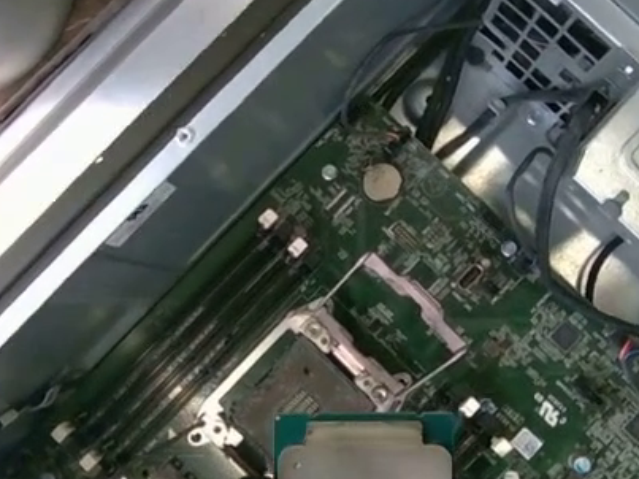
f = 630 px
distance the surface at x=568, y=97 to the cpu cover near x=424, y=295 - 4.7 inches
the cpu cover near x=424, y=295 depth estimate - 12.7 inches
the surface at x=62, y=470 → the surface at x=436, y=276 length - 8.6 inches
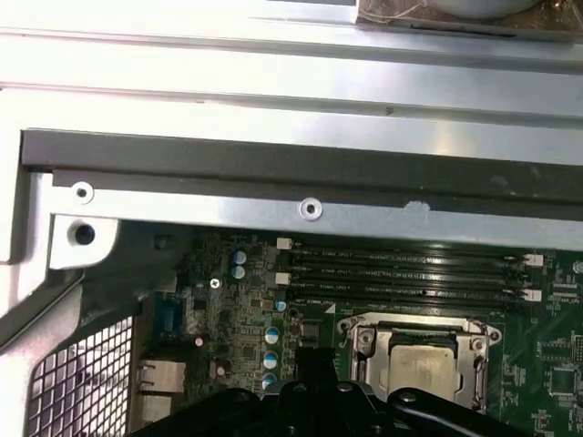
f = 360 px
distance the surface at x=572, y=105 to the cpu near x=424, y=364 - 8.3 inches
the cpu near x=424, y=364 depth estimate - 8.5 inches
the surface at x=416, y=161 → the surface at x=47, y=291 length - 3.6 inches
